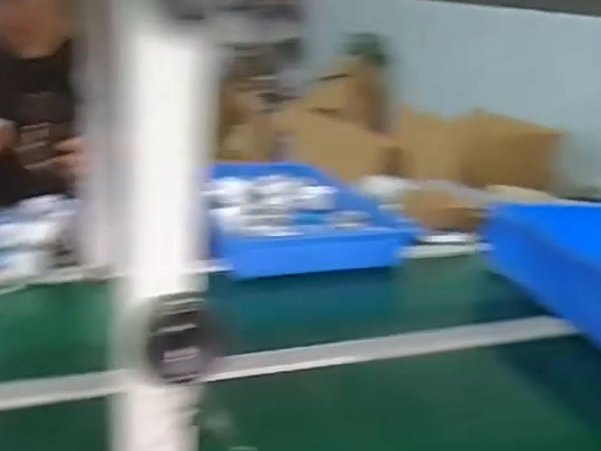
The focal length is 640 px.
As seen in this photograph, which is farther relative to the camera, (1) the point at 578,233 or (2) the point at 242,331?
(1) the point at 578,233

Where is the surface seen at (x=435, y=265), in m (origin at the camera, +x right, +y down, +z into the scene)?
(0.262, 0.079, 1.246)

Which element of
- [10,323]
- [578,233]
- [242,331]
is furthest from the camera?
[578,233]

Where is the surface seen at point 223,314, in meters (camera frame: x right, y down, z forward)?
(-0.138, 0.161, 1.156)

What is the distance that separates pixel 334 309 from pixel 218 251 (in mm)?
251

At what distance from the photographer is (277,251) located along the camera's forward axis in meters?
1.212

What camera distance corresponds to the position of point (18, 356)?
1059mm

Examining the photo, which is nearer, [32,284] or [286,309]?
[32,284]

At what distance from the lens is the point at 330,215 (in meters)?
1.324

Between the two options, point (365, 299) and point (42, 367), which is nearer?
point (42, 367)

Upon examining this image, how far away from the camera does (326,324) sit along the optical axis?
1224 mm

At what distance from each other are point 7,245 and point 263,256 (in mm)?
440

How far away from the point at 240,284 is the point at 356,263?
0.752ft

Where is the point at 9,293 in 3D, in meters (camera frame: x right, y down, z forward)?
(-0.476, 0.111, 1.043)

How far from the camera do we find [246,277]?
1146 mm

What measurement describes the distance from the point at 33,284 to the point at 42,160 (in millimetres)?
514

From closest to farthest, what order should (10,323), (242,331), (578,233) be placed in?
(10,323) → (242,331) → (578,233)

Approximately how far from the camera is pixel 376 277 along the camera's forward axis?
1.243 metres

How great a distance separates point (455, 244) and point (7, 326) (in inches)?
32.55

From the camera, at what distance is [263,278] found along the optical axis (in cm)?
116.4

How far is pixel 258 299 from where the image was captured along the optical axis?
46.46 inches

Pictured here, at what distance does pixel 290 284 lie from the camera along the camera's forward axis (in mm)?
1205

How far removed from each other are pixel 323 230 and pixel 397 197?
16.80 inches
